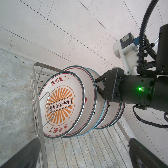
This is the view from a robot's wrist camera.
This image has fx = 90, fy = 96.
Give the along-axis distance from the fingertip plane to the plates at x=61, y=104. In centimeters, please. About 16.3 centimeters.
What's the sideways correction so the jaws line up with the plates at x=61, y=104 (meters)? Left: 0.061 meters.
